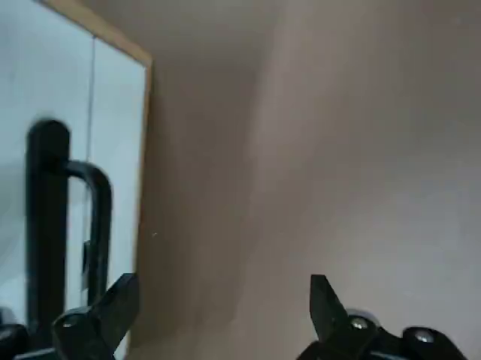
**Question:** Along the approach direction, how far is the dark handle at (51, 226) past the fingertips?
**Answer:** 10 mm

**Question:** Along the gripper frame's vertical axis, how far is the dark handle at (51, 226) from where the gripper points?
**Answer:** Up by 25 mm

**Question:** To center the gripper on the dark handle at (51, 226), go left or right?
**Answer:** Left

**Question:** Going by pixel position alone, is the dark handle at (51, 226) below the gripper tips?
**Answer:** No

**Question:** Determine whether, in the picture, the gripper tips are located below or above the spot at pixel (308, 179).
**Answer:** Below

